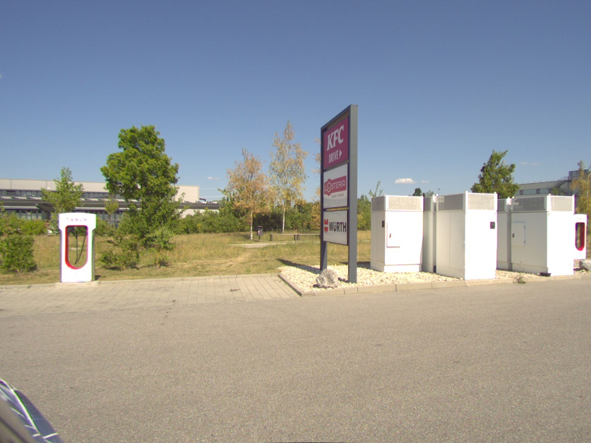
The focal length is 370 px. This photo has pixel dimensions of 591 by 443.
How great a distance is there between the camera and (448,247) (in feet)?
33.2

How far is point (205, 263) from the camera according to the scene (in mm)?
13724

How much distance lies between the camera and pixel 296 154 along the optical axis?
1182 inches

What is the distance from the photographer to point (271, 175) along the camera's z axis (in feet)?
99.9

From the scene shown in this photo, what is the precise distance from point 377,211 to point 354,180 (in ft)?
8.59

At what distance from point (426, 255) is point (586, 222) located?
7.52 meters

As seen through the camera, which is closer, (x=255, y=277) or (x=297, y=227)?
(x=255, y=277)

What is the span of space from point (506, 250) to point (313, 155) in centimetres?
1993

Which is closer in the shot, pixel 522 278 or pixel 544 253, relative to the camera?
pixel 522 278

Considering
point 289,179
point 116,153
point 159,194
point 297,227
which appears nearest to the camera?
point 116,153

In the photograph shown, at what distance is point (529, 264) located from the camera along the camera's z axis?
34.9 ft

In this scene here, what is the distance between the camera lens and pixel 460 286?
9135mm

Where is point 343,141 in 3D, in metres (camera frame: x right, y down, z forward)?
(1.25, -2.02, 9.51)

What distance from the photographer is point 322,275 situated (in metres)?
10.3

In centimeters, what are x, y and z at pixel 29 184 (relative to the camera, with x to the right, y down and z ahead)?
(-4521, -616, 6492)

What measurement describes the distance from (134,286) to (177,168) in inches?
320

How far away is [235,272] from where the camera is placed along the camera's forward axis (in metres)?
11.4

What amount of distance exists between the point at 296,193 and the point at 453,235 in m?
21.1

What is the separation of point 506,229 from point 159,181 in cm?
1303

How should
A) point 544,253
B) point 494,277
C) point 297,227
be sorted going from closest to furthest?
point 494,277 → point 544,253 → point 297,227

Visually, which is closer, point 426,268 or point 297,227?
point 426,268

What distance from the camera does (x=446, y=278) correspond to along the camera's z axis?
9569 millimetres

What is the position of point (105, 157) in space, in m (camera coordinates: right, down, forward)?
(-7.75, -2.54, 15.46)
